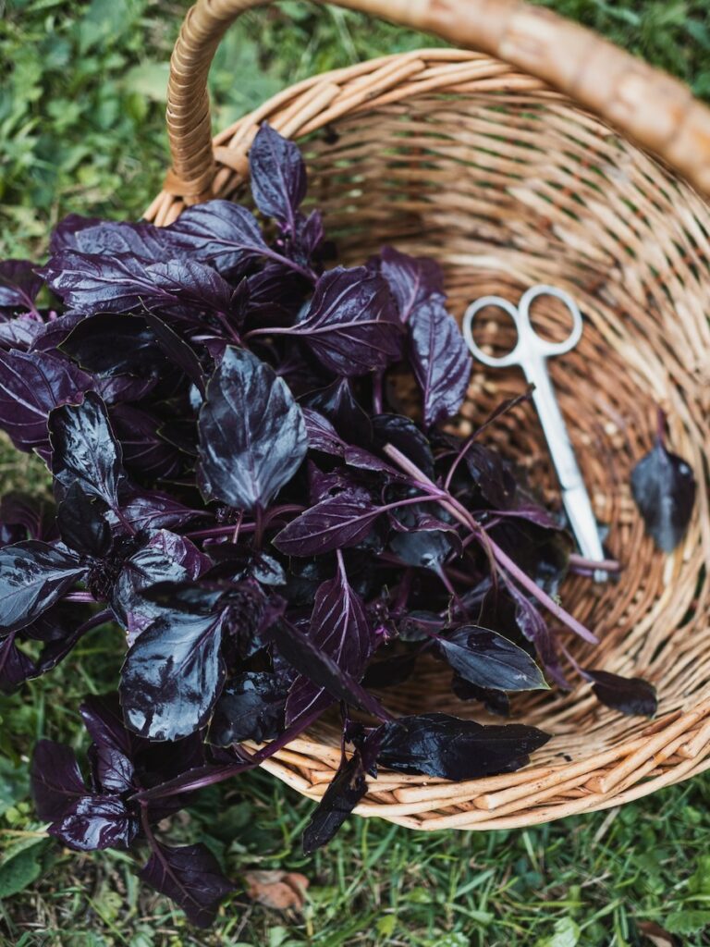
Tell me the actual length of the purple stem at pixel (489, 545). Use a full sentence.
Measured end to end, the purple stem at pixel (489, 545) is approximately 12.1 cm.
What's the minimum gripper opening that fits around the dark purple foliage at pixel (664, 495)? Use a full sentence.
The estimated width of the dark purple foliage at pixel (664, 495) is 2.9 cm.
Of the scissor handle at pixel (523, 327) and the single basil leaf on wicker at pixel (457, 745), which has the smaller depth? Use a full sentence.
Depth-wise, of the scissor handle at pixel (523, 327) and the single basil leaf on wicker at pixel (457, 745), the nearer is the single basil leaf on wicker.
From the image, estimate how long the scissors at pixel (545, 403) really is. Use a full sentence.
Physically, the scissors at pixel (545, 403) is about 14.2 cm in length.
